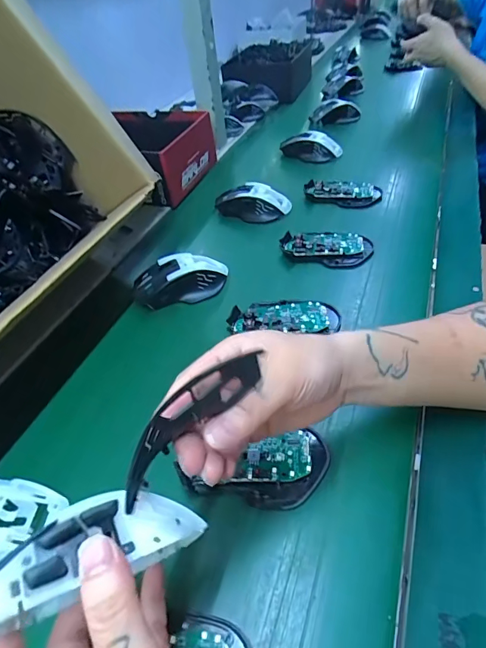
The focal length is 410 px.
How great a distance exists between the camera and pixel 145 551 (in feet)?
0.646

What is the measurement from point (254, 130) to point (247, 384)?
82.4 cm

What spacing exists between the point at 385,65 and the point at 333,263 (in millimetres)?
955

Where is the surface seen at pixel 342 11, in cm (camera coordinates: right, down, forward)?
(40.2, -125.8, 159.0)

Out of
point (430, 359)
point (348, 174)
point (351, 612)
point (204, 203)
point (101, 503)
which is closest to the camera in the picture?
point (101, 503)

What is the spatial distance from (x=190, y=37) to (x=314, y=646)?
81.2cm

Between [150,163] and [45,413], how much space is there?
1.256 feet

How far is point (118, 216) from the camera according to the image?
1.440 ft

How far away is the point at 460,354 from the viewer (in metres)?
0.296

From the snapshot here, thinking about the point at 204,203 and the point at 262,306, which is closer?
the point at 262,306

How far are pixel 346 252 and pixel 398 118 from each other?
70.8 cm

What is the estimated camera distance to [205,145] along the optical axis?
71.1 cm

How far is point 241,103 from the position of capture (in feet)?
2.974

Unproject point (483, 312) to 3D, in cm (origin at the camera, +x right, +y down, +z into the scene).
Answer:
(19.3, -0.9, 31.8)

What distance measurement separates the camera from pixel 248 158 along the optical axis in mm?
891

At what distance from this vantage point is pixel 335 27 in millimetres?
1577

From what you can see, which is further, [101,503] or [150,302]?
[150,302]

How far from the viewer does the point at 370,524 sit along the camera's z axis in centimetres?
29.5

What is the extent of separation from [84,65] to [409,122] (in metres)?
0.836

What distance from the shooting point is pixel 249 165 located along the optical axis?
886mm

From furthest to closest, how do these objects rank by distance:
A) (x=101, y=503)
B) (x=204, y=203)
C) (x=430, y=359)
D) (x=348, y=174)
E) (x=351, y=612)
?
(x=348, y=174), (x=204, y=203), (x=430, y=359), (x=351, y=612), (x=101, y=503)

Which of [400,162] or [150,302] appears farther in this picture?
[400,162]

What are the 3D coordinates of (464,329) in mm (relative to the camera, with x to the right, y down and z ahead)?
(169, 4, 304)
